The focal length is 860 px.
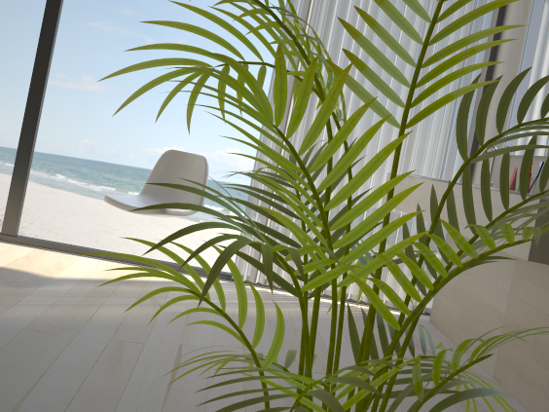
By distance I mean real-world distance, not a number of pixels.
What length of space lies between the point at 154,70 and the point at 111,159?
1.68 metres

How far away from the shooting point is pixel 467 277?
4.22 m

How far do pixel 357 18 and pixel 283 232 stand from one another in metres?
1.26

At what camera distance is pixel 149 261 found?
1.13m

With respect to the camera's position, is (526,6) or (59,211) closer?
(526,6)

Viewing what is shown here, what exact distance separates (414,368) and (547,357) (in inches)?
85.9

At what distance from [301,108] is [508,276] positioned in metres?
2.85

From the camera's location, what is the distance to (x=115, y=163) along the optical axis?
590 inches

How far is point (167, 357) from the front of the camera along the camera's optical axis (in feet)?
9.87

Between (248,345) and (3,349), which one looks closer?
(248,345)

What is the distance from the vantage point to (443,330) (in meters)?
4.48

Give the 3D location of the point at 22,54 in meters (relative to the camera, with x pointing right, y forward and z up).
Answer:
(-4.09, 14.45, 2.49)

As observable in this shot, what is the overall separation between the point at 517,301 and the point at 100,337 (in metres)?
1.64

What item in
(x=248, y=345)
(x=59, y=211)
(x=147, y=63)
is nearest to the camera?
(x=248, y=345)

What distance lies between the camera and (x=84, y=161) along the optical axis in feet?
48.9

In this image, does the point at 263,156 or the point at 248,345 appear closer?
the point at 248,345

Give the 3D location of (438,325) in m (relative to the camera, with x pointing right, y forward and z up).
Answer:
(0.88, 4.59, -0.64)

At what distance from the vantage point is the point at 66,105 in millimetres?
14742

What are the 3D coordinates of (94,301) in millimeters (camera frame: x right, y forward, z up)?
(-747, 3719, -398)

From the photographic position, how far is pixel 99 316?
11.4 ft

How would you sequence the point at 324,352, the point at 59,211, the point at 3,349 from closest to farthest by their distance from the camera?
the point at 3,349 → the point at 324,352 → the point at 59,211

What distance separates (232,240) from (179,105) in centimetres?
250

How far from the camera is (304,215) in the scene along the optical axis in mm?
1141
